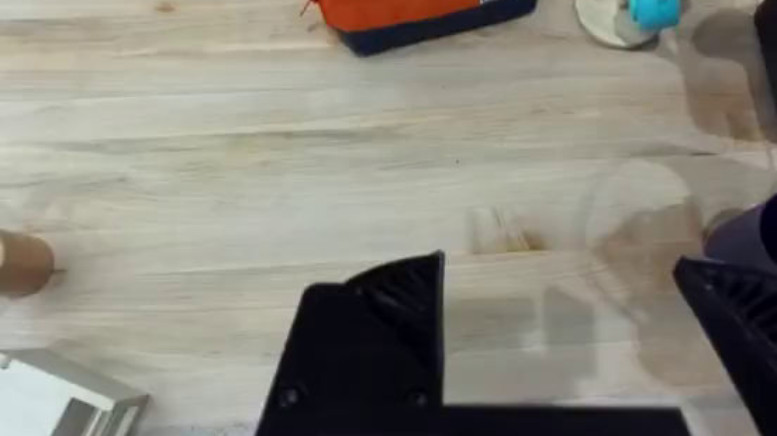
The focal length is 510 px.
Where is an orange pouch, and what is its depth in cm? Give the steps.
Location: (392, 7)
Edges: (321, 11), (531, 11)
Size in pixels = 531 − 321 = 210 px
Actual size ≈ 22.3 cm
Depth = focal length × actual size / size in pixels = 510 × 22.3 / 210 = 54.2 cm
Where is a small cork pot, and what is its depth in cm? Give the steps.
Location: (26, 255)
Edges: (27, 235), (27, 294)
Size in pixels = 294 − 235 = 59 px
Actual size ≈ 5.4 cm
Depth = focal length × actual size / size in pixels = 510 × 5.4 / 59 = 46.7 cm
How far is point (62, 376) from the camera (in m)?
0.423
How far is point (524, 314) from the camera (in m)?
0.492
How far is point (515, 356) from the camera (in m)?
0.483
